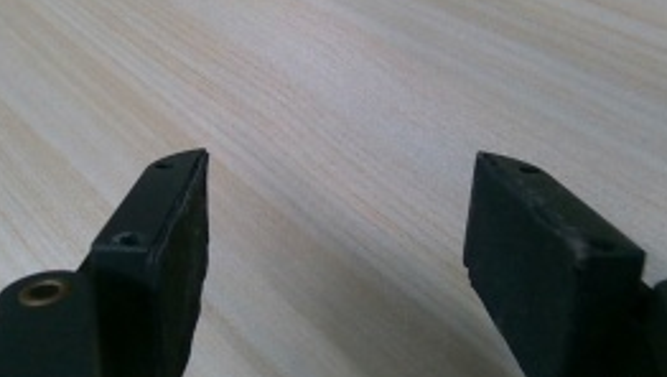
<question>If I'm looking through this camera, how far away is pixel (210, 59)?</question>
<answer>It's about 15.9 cm away.</answer>
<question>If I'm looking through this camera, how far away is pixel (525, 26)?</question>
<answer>It's about 14.7 cm away.</answer>
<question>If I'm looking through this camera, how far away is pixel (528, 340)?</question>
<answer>It's about 8.2 cm away.</answer>
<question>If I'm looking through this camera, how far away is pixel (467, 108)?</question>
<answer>It's about 14.1 cm away.</answer>
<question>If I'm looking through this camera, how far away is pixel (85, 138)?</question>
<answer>It's about 15.5 cm away.</answer>
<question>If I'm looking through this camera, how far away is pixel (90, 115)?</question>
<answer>It's about 15.8 cm away.</answer>
